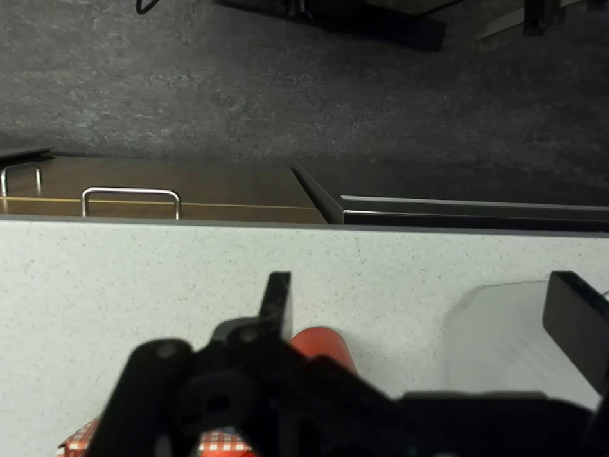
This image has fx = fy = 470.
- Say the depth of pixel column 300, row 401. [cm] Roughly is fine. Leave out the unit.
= 9
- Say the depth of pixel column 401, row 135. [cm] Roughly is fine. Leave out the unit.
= 140
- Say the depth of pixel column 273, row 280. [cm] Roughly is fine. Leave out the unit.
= 15
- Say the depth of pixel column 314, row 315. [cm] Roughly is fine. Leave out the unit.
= 50
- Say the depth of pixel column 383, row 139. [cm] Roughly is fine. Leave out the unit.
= 139
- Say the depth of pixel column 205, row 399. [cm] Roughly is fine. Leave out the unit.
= 11
